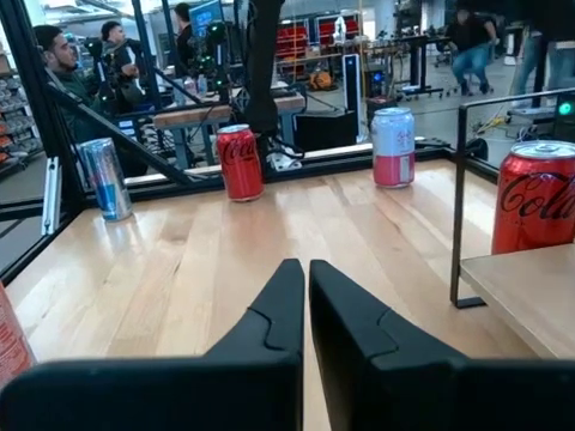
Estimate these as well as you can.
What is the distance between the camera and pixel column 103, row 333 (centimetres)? around 37 cm
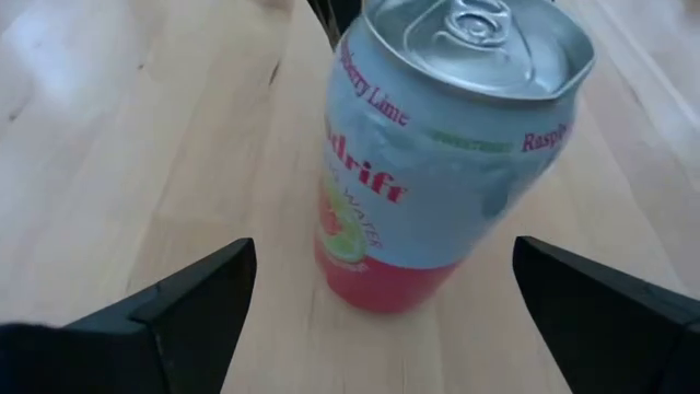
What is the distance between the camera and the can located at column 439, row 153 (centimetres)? around 9 cm
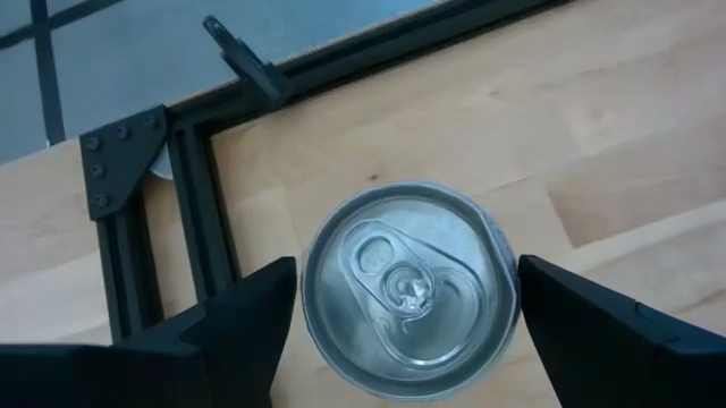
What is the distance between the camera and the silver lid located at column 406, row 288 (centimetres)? around 10 cm
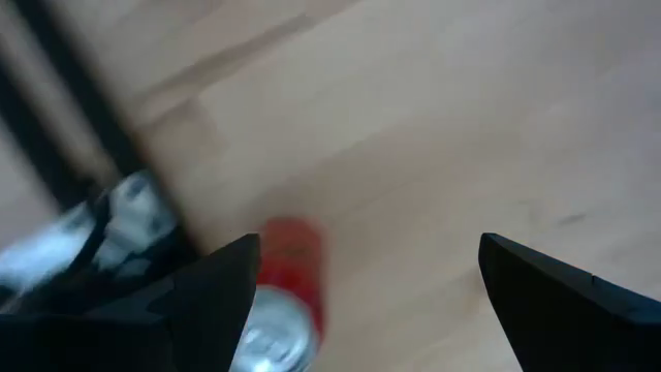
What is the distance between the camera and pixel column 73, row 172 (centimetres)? around 25 cm
